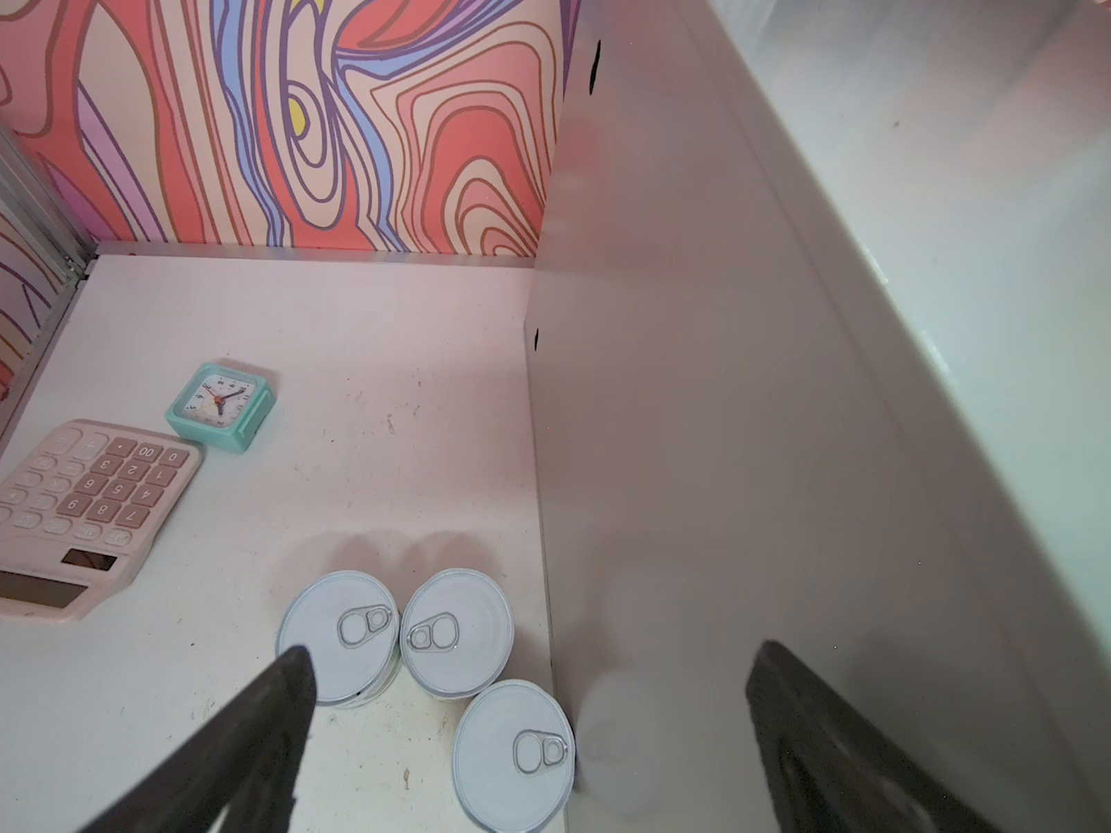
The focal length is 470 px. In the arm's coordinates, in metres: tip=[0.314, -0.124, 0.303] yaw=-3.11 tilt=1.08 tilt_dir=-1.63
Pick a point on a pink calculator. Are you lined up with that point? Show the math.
Pink calculator: pixel (52, 545)
Spot straight below the gripper: (462, 732)
Offset right in the picture ≈ -0.297 m
Offset up in the picture ≈ 0.108 m
Picture right, in the arm's axes = (cos(yaw), sin(yaw)) = (cos(-3.11), sin(-3.11)) = (-1.000, -0.032)
Picture up, in the arm's axes = (-sin(yaw), cos(yaw)) = (0.032, -1.000)
Move = offset right · picture right + offset up · picture up = -0.297 · (-1.000, -0.032) + 0.108 · (0.032, -1.000) = (0.300, -0.098) m
Goal = tip + move = (0.314, -0.124) + (0.300, -0.098) = (0.614, -0.222) m
Distance to move = √(0.300² + (-0.098)²) = 0.316 m
Lined up (within 0.02 m)? 0.316 ≥ 0.02, so no
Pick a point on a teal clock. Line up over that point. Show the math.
Teal clock: pixel (219, 409)
Spot straight below the gripper: (462, 732)
Offset right in the picture ≈ -0.223 m
Offset up in the picture ≈ 0.221 m
Picture right, in the arm's axes = (cos(yaw), sin(yaw)) = (cos(-3.11), sin(-3.11)) = (-1.000, -0.032)
Picture up, in the arm's axes = (-sin(yaw), cos(yaw)) = (0.032, -1.000)
Move = offset right · picture right + offset up · picture up = -0.223 · (-1.000, -0.032) + 0.221 · (0.032, -1.000) = (0.230, -0.214) m
Goal = tip + move = (0.314, -0.124) + (0.230, -0.214) = (0.544, -0.338) m
Distance to move = √(0.230² + (-0.214)²) = 0.314 m
Lined up before the move (within 0.02 m)? 0.314 ≥ 0.02, so no
